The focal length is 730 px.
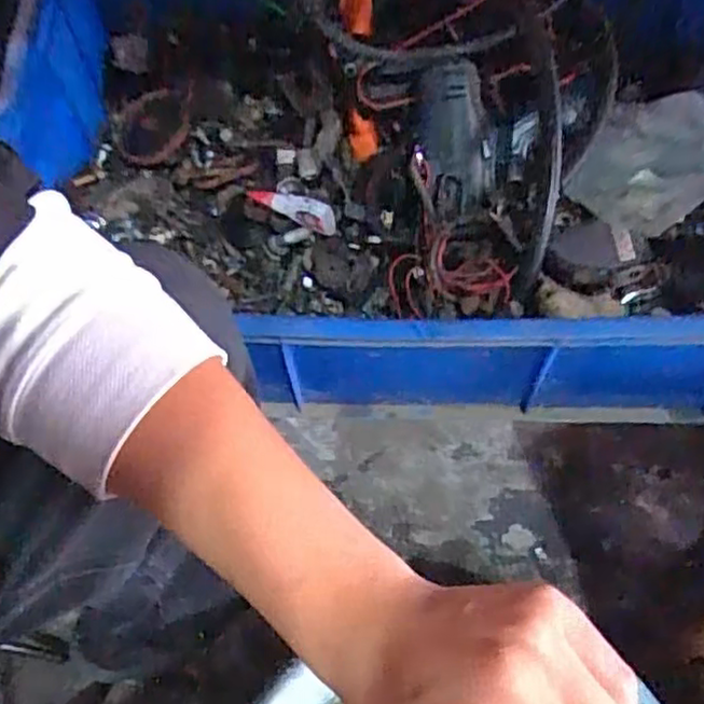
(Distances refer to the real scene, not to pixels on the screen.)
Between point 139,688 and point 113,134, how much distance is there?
0.57 meters

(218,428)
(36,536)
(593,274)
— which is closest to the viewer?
(218,428)

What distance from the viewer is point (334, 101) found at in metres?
0.72

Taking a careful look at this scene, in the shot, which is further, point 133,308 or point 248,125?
point 248,125

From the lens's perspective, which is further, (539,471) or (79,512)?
(539,471)

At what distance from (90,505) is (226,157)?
0.47m

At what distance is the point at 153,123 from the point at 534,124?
37.8 centimetres

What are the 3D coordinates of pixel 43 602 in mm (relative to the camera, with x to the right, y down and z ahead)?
(-176, 144, 404)

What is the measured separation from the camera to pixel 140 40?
769 mm

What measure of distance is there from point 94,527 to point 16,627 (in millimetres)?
83

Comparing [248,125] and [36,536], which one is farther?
[248,125]

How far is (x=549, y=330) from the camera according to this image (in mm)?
527

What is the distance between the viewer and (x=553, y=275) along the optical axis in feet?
1.90

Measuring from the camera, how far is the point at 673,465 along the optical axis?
0.81 m

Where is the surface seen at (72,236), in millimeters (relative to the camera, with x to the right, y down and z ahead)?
(-112, -44, 309)

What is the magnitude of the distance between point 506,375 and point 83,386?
38.5cm

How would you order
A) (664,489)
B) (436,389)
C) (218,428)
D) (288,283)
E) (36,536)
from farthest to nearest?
(664,489)
(288,283)
(436,389)
(36,536)
(218,428)

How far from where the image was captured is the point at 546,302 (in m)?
0.56

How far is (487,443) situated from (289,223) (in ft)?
1.14

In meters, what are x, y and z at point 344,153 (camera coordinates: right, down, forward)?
(-0.006, -0.186, 0.757)

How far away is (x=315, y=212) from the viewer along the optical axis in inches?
26.62

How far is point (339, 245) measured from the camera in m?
0.71

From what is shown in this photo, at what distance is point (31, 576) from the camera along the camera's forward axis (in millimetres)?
386
